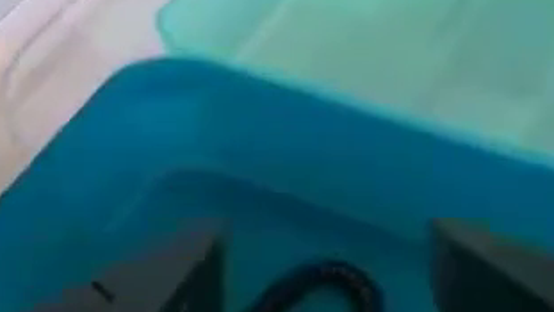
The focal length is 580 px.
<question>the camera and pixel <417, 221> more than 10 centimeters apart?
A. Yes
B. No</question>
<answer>A. Yes</answer>
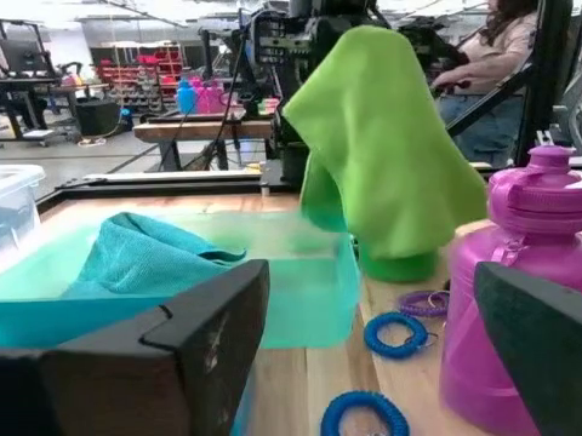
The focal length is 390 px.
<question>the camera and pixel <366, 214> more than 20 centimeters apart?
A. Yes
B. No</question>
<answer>A. Yes</answer>
